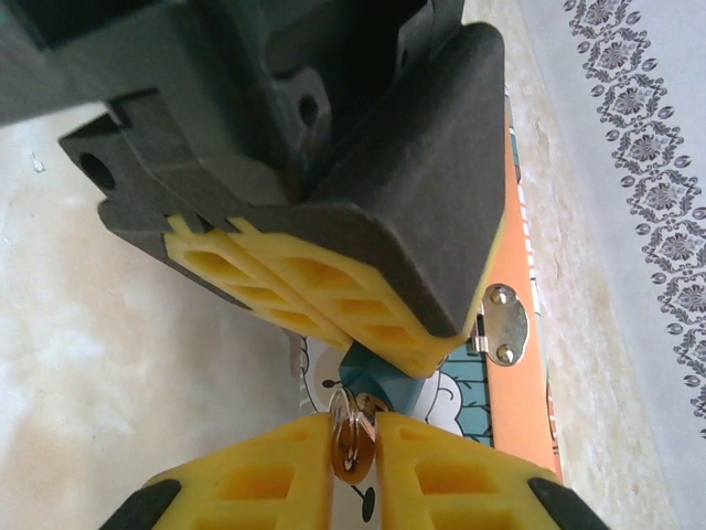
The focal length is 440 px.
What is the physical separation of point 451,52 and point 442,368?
0.275 feet

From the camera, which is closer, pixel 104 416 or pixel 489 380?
pixel 489 380

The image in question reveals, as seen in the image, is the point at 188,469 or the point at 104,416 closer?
the point at 188,469

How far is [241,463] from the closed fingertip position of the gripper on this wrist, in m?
0.03

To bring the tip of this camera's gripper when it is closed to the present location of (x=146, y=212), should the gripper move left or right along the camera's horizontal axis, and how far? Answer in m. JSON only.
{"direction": "left", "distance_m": 0.031}

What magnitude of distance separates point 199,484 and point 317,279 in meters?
0.04

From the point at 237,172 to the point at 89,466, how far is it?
6.01 inches

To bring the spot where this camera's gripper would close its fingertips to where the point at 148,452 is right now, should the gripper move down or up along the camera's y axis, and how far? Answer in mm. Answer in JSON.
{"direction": "down", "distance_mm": 33}

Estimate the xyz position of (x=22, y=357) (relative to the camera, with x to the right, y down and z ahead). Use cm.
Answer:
(-11.0, 2.9, 14.3)

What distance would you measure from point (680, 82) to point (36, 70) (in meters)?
0.61

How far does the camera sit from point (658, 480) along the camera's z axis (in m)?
0.46

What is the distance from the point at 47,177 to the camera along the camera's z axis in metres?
0.16

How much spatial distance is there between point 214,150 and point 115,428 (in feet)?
0.50

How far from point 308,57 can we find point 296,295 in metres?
0.04

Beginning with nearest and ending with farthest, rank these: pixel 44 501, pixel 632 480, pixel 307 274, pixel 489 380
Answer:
1. pixel 307 274
2. pixel 489 380
3. pixel 44 501
4. pixel 632 480

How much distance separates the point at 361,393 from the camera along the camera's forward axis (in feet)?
0.32

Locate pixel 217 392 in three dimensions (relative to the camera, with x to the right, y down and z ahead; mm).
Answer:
(-57, 52, 182)

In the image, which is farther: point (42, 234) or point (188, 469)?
point (42, 234)

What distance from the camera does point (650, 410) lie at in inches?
19.76

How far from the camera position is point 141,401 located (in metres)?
0.16

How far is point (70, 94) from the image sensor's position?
43 millimetres

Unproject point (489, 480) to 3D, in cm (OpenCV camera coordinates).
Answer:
(2.1, 3.2, 6.5)

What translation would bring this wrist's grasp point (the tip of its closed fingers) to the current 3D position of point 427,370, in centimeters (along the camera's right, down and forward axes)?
(1.5, -1.4, 0.0)

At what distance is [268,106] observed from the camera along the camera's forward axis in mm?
36

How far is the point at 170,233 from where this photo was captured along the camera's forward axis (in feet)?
0.21

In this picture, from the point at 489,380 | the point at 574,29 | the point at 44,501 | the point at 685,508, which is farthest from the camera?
the point at 574,29

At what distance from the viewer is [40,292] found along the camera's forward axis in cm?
15.1
